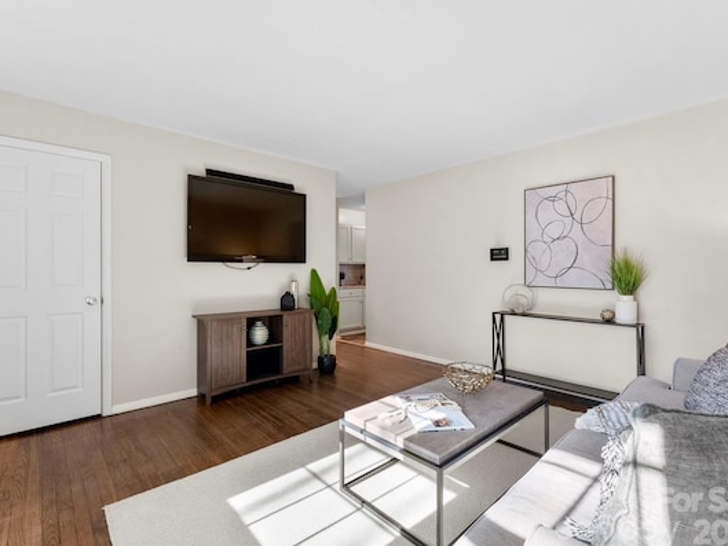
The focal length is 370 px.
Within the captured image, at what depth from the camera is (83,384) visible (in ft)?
9.11

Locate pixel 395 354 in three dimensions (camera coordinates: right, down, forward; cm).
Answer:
(43, 112, 504)

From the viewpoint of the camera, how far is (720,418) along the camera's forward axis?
78 cm

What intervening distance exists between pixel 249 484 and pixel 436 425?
1.08 m

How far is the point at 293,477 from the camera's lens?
2012mm

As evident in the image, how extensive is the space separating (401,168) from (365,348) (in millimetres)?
2612

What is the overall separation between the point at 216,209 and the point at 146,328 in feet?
3.98

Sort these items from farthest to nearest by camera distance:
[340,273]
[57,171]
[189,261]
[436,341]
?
[340,273] → [436,341] → [189,261] → [57,171]

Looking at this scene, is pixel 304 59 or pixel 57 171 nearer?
pixel 304 59

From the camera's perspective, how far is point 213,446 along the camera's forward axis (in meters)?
2.39

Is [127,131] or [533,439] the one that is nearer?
[533,439]

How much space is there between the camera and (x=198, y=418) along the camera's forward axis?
9.30 feet

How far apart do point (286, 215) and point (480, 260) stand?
222 cm

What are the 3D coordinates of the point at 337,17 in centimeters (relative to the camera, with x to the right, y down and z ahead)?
(-13, -128, 183)

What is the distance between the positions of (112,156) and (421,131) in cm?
261

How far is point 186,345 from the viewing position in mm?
3322

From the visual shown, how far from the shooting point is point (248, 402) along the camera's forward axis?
126 inches

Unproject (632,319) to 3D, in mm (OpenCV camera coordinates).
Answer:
(2174, 381, 3005)

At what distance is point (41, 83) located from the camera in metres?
2.40

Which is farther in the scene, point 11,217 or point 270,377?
point 270,377

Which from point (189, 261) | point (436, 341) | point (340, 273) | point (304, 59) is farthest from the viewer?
point (340, 273)

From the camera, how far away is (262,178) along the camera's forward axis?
151 inches

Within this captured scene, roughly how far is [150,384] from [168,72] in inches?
96.4
